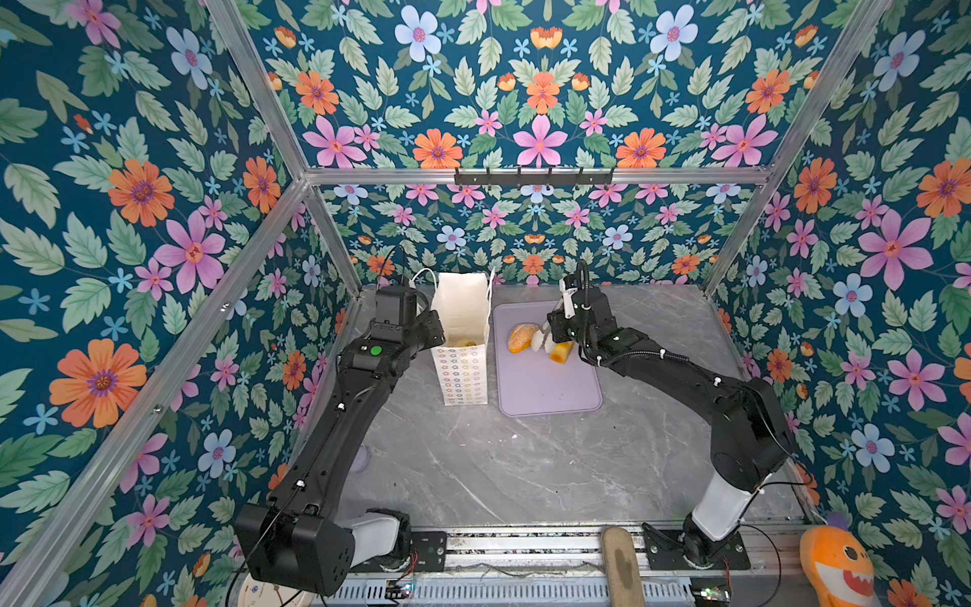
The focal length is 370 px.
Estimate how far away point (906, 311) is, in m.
0.647
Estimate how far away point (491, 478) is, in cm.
85.6
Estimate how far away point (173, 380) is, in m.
0.585
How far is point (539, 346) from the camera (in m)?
0.987
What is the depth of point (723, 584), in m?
0.726
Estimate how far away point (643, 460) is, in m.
0.880
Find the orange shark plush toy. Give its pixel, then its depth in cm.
(839, 566), 66.3 cm
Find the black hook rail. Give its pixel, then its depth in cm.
(488, 178), 93.1 cm
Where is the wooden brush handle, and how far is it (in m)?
(624, 582), 0.691 m
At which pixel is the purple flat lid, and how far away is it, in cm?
(362, 459), 86.2 cm
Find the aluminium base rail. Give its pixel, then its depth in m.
(526, 567), 0.746 m
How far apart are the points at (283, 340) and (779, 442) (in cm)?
102.9
